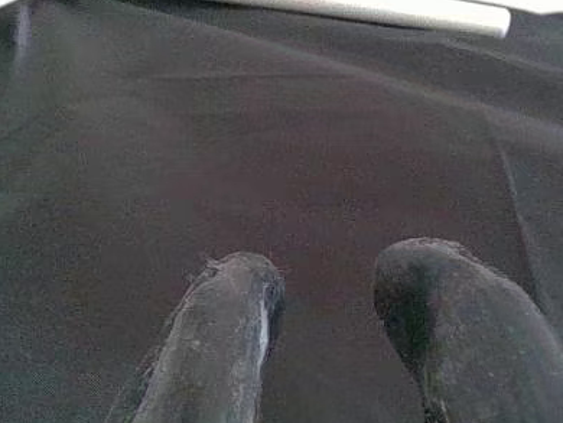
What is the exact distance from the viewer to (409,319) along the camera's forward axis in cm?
8.0

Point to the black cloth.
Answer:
(257, 134)

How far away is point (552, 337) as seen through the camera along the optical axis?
67 millimetres

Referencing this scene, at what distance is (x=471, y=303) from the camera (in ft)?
0.233

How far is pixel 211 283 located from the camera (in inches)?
3.08

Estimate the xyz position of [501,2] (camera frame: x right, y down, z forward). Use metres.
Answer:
(0.223, -0.212, 0.589)

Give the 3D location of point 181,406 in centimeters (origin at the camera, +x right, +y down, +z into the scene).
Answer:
(-1.0, 2.0, 5.9)

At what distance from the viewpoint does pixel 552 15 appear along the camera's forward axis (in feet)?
1.932

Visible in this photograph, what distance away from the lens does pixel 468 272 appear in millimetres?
77

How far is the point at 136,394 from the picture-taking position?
0.074 m

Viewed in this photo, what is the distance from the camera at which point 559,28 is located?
22.95 inches
